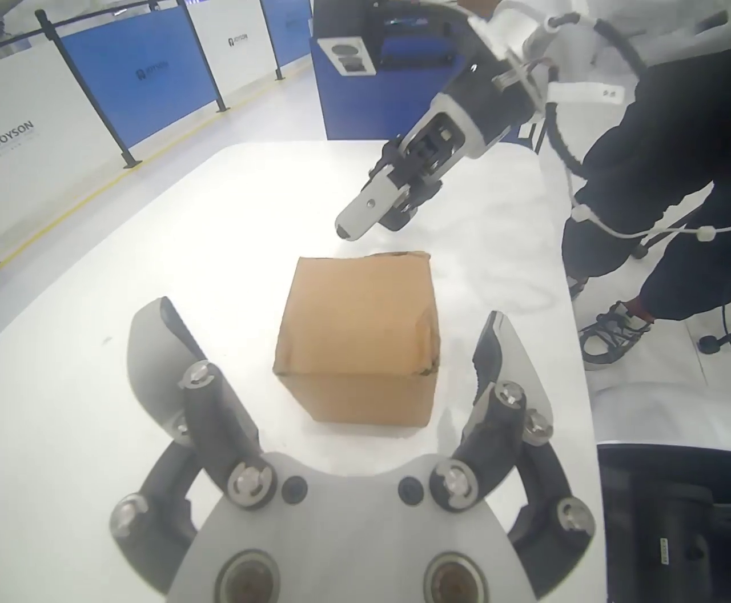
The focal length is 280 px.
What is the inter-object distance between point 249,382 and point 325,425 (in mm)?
73

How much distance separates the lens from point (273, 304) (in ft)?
0.88

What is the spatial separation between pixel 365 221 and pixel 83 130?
3.39m

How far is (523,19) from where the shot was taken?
0.487ft

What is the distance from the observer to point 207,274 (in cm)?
31.2

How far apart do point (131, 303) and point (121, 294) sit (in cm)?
2.7

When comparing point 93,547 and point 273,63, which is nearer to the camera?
point 93,547

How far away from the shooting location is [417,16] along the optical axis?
6.62 inches

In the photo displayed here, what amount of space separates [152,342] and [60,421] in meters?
0.25

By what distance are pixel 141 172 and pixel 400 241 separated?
3174 mm

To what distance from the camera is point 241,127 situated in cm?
283.6

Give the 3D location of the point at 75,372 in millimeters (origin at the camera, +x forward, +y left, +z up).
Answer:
(245, 268, -68)

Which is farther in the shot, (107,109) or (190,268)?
(107,109)

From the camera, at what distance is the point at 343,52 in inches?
7.22

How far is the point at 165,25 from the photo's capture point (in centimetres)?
246.2

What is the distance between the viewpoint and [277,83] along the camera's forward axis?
152.62 inches

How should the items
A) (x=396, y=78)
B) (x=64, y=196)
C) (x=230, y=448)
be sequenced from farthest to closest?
(x=64, y=196), (x=396, y=78), (x=230, y=448)

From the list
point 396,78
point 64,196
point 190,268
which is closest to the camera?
point 190,268

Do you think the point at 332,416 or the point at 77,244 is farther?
the point at 77,244

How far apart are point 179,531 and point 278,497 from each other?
1.25 inches

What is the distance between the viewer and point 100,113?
2219mm

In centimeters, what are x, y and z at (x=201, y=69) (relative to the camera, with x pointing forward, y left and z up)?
(292.0, 174.8, 262.7)

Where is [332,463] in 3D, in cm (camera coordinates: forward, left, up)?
(17.3, 1.5, -10.4)
